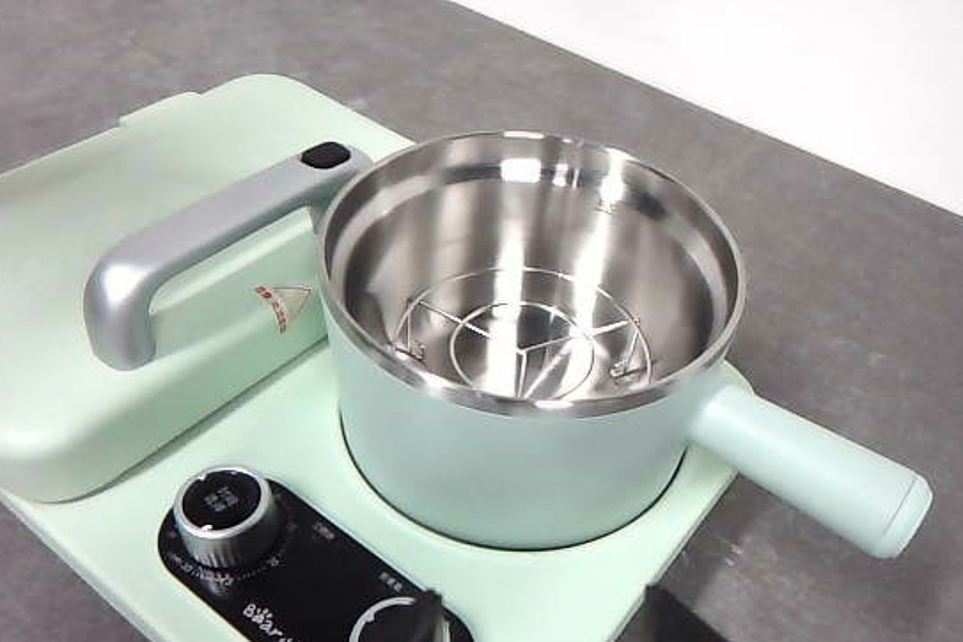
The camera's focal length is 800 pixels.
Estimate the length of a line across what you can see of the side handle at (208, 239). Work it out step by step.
True size ~ 12.8 cm
Opposite edges: (89, 339), (326, 141)
Size in pixels = sqrt((326 - 89)**2 + (339 - 141)**2) = 309 px
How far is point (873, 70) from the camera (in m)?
0.596
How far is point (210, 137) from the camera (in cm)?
40.8
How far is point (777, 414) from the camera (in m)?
0.286
